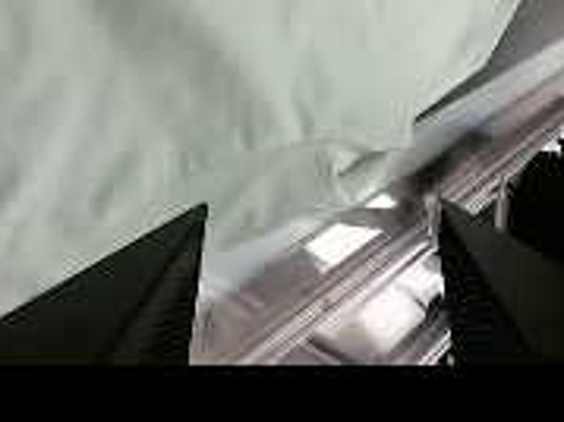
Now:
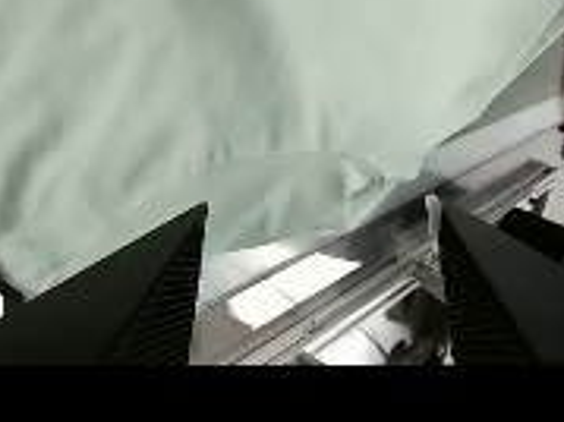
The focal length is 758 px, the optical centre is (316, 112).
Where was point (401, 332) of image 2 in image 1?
[432, 288]
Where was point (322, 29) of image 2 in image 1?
[283, 25]
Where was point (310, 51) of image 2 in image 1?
[272, 48]
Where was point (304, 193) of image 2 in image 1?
[292, 181]
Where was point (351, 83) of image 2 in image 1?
[325, 68]
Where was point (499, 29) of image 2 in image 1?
out of view
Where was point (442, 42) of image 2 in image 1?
[426, 7]
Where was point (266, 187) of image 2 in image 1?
[249, 184]
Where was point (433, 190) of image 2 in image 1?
[444, 149]
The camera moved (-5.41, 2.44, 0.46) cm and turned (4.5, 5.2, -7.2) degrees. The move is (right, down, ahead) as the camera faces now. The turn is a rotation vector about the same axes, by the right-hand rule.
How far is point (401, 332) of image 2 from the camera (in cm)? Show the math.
Match in image 1: (432, 288)
Lens distortion: small
Without the rotation = (432, 288) rotated by (-4.5, -5.2, 7.2) degrees = (337, 359)
Shift in x = 337 - 401 = -64 px
Pixels from centre = 337 - 316 = 21 px
Depth = (focal length * move right - pixels from centre * move ahead) / shift = (758 * (-5.41) - 21 * 0.46) / (-64) = (-4100.78 - 9.66) / (-64) = -4110.44 / (-64) = 64.2 cm
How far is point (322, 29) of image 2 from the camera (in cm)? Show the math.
Match in image 1: (283, 25)
Lens distortion: small
Without the rotation = (283, 25) rotated by (-4.5, -5.2, 7.2) degrees = (222, 77)
Shift in x = 222 - 322 = -100 px
Pixels from centre = 222 - 316 = -94 px
Depth = (focal length * move right - pixels from centre * move ahead) / shift = (758 * (-5.41) - (-94) * 0.46) / (-100) = (-4100.78 - (-43.24)) / (-100) = -4057.54 / (-100) = 40.6 cm
